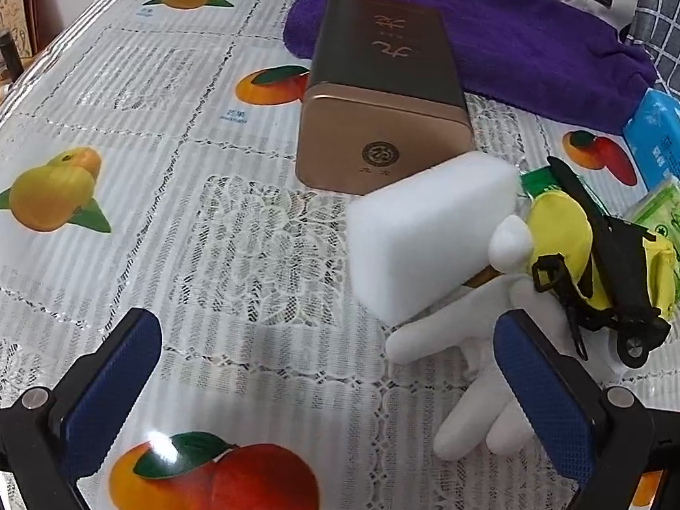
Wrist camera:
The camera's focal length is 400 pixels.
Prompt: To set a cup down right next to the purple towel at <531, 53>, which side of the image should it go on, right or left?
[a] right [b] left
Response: a

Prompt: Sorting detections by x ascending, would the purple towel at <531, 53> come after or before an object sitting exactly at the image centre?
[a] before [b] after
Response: b

